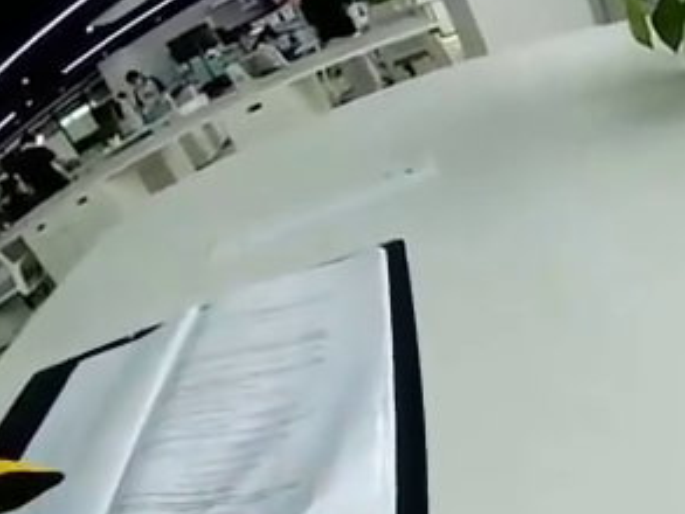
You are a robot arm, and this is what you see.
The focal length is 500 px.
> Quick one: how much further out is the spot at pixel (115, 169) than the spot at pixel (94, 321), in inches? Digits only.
78.2
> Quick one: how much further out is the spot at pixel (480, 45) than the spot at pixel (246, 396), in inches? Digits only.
89.3
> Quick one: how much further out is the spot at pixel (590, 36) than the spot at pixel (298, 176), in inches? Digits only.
5.4
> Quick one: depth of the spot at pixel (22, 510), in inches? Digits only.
11.4
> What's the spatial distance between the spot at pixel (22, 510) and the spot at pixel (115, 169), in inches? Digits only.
102.9
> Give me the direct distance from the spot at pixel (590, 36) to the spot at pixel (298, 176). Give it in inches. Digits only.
28.4
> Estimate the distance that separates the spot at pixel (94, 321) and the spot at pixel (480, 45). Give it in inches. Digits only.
103.7
